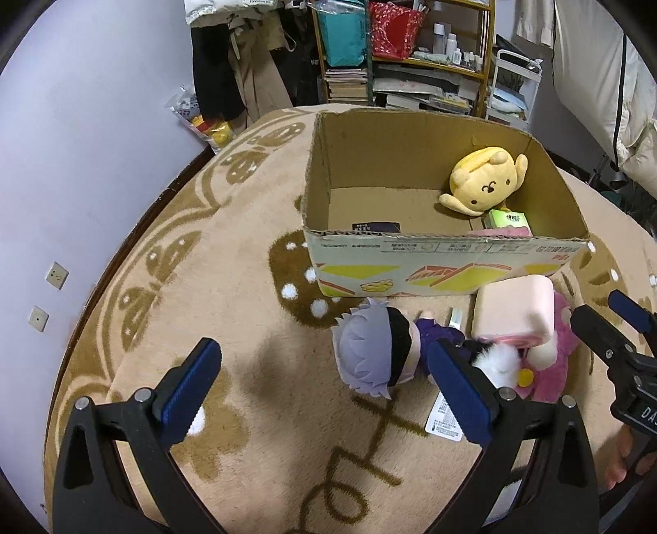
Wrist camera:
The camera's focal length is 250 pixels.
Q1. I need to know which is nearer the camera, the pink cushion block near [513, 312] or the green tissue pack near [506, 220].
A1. The pink cushion block sits closer.

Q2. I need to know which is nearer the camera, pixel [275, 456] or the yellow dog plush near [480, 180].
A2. Pixel [275, 456] sits closer.

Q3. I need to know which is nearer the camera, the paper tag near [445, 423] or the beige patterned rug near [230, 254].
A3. The paper tag sits closer.

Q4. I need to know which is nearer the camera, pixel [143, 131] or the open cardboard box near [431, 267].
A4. The open cardboard box near [431, 267] sits closer.

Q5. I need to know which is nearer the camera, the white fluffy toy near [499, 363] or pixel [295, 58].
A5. The white fluffy toy near [499, 363] sits closer.

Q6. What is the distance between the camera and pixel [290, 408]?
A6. Approximately 0.192 m.

